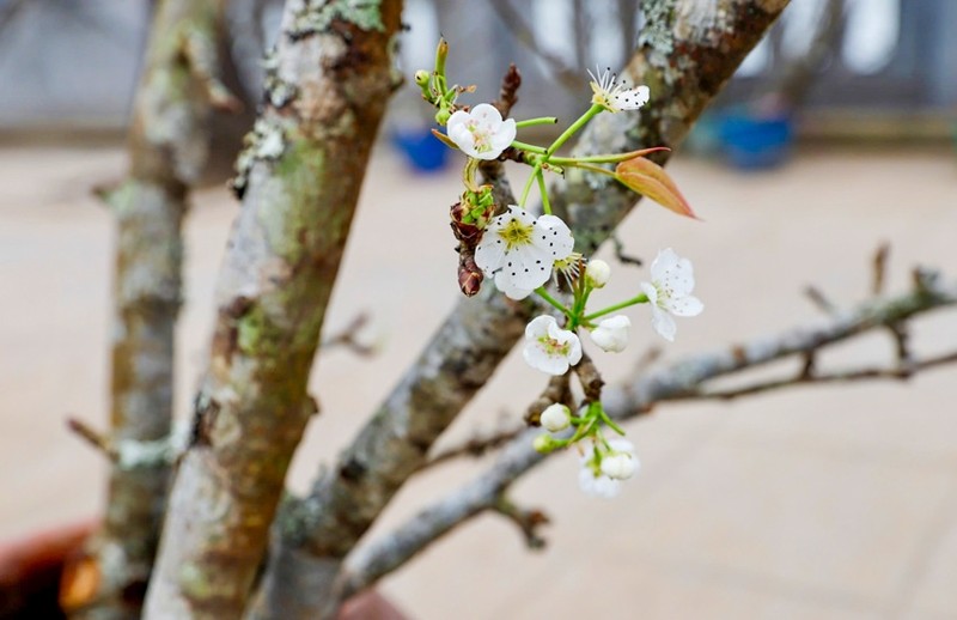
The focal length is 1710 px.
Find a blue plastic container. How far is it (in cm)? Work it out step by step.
Pixel: (756, 139)
Opposite edges: (720, 135), (792, 143)
Apparent size = √((792 - 720)² + (143 - 135)²) = 72 px
Physical size ≈ 19.3 cm
Depth = focal length · physical size / apparent size = 1710 · 19.3 / 72 = 458.4 cm
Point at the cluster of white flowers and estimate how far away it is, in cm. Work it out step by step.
Pixel: (554, 253)
Opposite edges: (497, 109), (615, 493)
Apparent size = √((615 - 497)² + (493 - 109)²) = 402 px
Physical size ≈ 12.4 cm
Depth = focal length · physical size / apparent size = 1710 · 12.4 / 402 = 52.7 cm
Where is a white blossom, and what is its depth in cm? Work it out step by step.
Pixel: (522, 250)
Opposite edges: (482, 272), (567, 226)
Apparent size = √((567 - 482)² + (272 - 226)²) = 97 px
Physical size ≈ 2.9 cm
Depth = focal length · physical size / apparent size = 1710 · 2.9 / 97 = 51.1 cm
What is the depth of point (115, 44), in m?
6.731
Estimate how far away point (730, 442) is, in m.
2.353
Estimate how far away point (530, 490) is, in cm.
217.8
